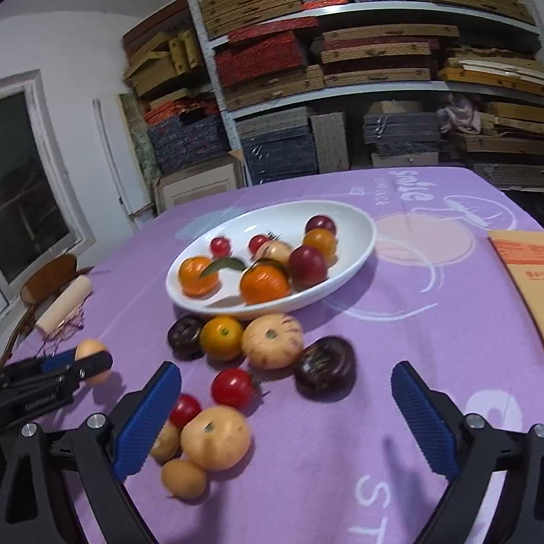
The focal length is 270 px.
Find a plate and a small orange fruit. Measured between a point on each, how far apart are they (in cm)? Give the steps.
Plate: at (356, 236), depth: about 31.4 cm
Small orange fruit: at (190, 270), depth: about 28.6 cm
Difference across the image: about 19.5 cm
Depth difference = 31.4 - 28.6 = 2.8 cm
Total distance = sqrt(difference across the image^2 + depth difference^2) = sqrt(19.5^2 + 2.8^2) = 19.7 cm
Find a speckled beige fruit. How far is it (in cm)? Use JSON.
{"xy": [182, 477], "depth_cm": 12.3}
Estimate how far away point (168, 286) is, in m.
0.290
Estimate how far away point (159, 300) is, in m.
0.343
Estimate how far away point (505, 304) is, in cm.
19.2
